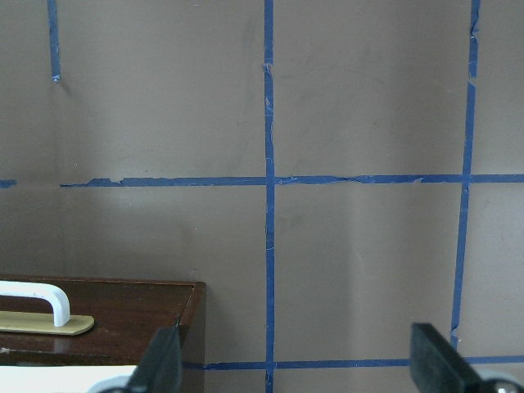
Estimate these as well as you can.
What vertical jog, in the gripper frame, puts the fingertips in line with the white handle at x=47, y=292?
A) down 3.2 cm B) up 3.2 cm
A
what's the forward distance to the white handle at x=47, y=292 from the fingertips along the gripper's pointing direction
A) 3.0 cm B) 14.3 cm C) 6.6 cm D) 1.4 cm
B
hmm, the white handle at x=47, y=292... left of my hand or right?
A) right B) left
B
